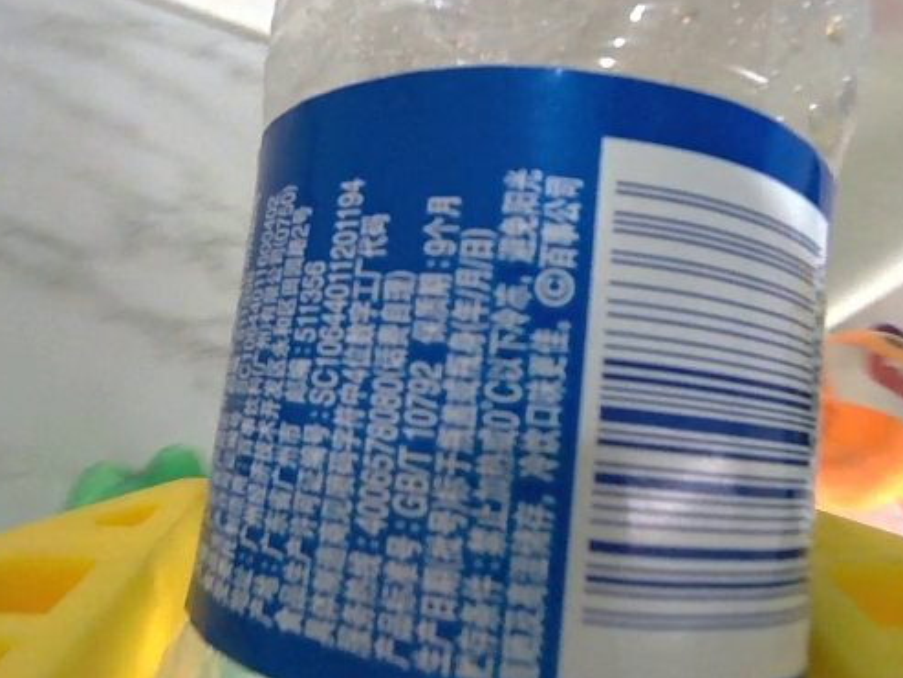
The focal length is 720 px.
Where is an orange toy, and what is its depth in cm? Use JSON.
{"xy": [892, 407], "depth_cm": 52.0}
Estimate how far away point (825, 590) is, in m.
0.067
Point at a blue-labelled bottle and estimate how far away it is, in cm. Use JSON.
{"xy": [510, 508], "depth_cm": 5.3}
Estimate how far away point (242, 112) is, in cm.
45.2
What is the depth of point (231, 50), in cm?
49.1
